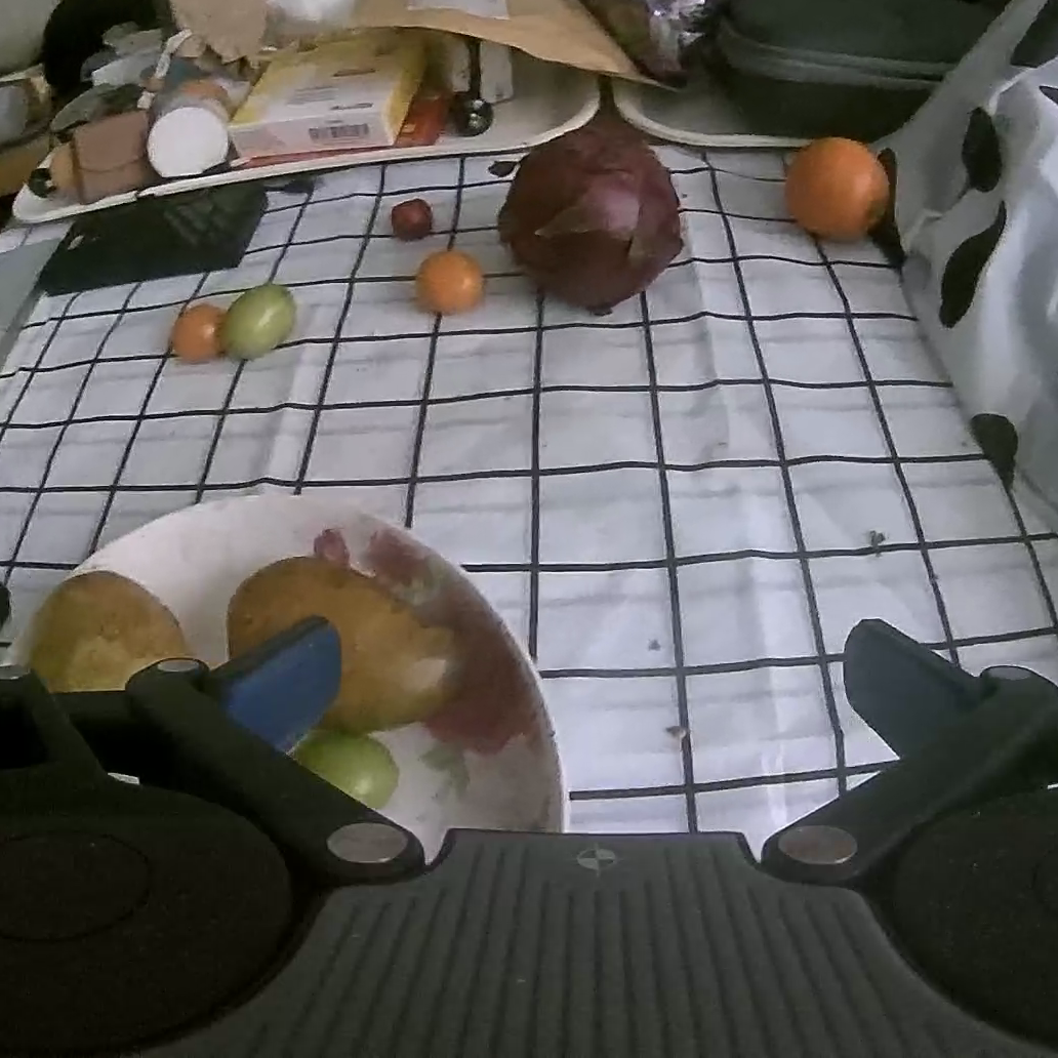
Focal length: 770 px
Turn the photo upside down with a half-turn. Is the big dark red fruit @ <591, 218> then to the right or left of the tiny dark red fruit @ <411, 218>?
left
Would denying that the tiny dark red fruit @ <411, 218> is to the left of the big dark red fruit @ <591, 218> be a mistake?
yes
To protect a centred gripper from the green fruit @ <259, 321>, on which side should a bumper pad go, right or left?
left
